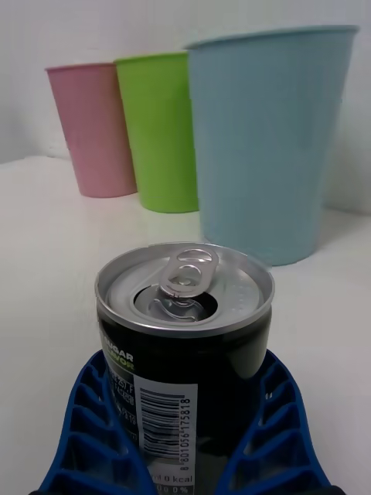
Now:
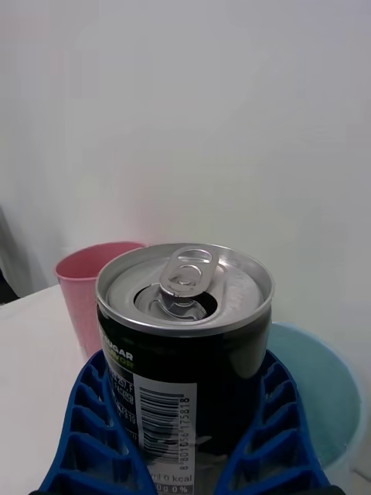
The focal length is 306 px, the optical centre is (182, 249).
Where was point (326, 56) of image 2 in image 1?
out of view
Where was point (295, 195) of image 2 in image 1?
out of view
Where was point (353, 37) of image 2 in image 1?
out of view
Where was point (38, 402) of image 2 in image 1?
[35, 211]
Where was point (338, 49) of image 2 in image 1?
out of view
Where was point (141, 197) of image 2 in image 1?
[126, 7]
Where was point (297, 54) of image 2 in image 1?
out of view
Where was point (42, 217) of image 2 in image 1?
out of view
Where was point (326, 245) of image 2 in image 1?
out of view
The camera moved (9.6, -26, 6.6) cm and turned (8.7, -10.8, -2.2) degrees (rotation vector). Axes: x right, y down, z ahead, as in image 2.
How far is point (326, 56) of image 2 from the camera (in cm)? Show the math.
Same point in image 1: out of view, so can't triangulate
Depth ≈ 25.9 cm
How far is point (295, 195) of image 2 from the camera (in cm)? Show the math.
Same point in image 1: out of view, so can't triangulate
Depth ≈ 32.2 cm
